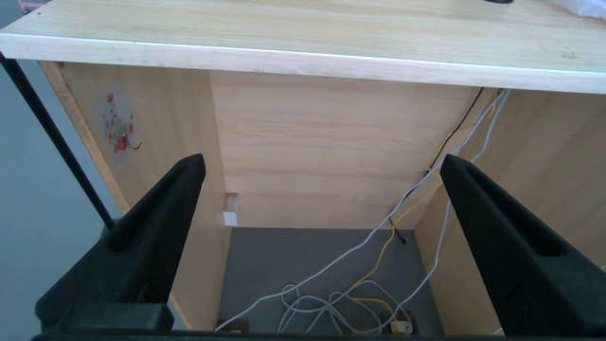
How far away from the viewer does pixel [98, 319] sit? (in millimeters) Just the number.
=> 65
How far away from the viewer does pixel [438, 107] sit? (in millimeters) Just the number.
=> 846
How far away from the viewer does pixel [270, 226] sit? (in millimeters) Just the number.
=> 1236
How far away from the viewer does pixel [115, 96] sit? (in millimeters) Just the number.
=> 372
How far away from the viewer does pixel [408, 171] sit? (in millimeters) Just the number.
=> 1031
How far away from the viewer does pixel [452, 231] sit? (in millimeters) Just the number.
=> 1004
